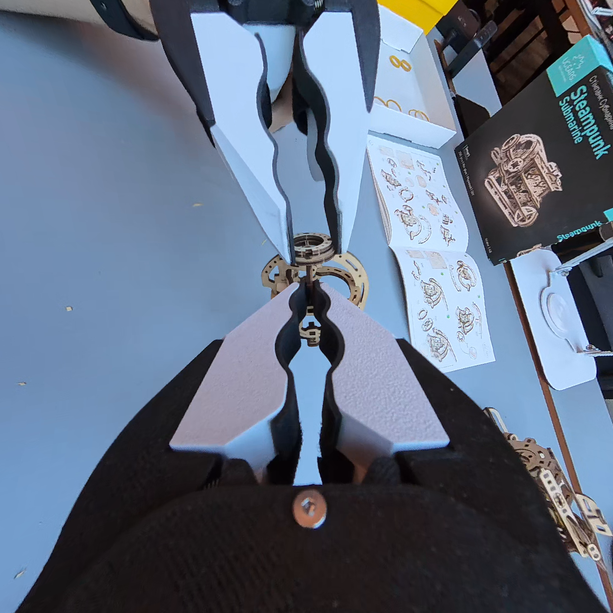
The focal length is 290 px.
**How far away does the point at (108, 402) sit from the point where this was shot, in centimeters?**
Close to 18.3 cm.

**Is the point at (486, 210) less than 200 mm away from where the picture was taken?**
no

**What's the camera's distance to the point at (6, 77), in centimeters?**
Roughly 20.7 cm from the viewpoint.

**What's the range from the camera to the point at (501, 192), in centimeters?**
The camera is 39.1 cm from the point at (501, 192).

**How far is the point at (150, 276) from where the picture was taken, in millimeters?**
213 mm, roughly.

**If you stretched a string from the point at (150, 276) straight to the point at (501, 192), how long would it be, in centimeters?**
Approximately 44.4 cm.

